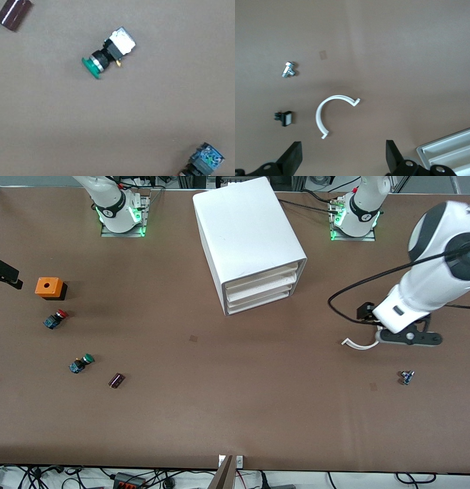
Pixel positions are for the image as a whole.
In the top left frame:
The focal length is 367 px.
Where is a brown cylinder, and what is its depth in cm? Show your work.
Location: (15, 9)
Opposite edges: (4, 5), (25, 17)
Size in the image = √((25 - 4)² + (17 - 5)²) = 24 px
Actual size ≈ 3.4 cm
Distance = focal length · actual size / size in the image = 367 · 3.4 / 24 = 52.0 cm
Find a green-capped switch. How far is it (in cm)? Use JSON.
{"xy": [109, 53], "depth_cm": 52.9}
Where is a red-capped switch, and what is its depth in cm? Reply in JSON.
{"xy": [198, 168], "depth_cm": 55.2}
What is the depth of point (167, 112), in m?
0.565
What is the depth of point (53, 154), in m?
0.577
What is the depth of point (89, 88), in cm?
56.1
